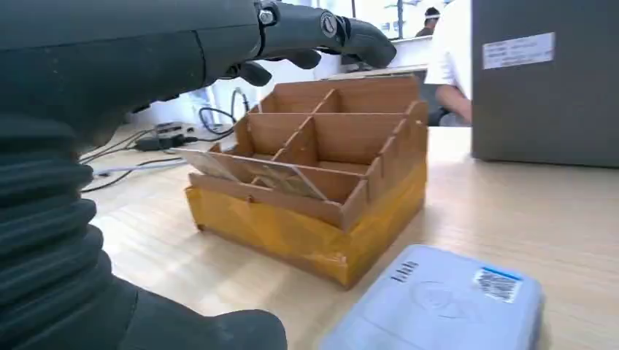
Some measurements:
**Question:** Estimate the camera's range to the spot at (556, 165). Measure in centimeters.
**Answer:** 37.8 cm

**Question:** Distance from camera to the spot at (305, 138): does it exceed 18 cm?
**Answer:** yes

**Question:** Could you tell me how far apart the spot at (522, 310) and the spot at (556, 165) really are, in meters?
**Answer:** 0.295 m

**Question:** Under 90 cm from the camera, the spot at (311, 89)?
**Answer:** yes

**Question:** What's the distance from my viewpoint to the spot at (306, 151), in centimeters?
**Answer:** 32.2 cm

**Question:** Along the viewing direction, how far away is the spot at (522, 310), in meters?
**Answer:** 0.164 m

